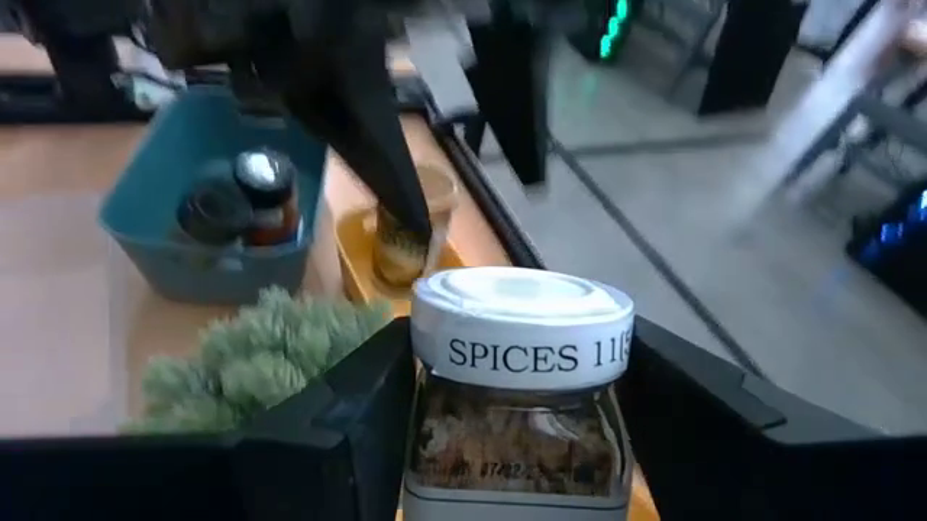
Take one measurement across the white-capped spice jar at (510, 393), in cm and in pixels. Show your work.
Physical size ≈ 3.6 cm
Endpoints: (417, 393), (614, 393)
Size in the image = 614 - 417 = 197 px
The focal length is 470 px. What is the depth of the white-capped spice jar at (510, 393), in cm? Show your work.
Distance from the camera = focal length * physical size / size in the image = 470 * 3.6 / 197 = 8.6 cm
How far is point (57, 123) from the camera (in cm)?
46.1
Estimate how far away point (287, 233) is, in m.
0.357
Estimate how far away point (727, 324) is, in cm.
173.3
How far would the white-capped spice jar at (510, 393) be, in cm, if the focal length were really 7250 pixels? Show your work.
Distance from the camera = focal length * physical size / size in the image = 7250 * 3.6 / 197 = 132.5 cm
